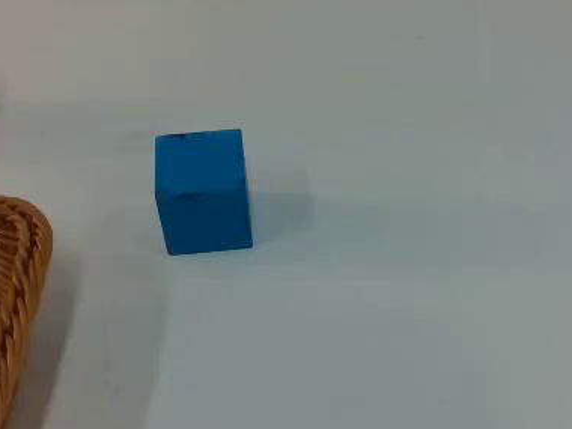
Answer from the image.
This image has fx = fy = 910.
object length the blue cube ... 2.6 in
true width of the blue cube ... 1.9 in
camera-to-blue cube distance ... 19.7 in
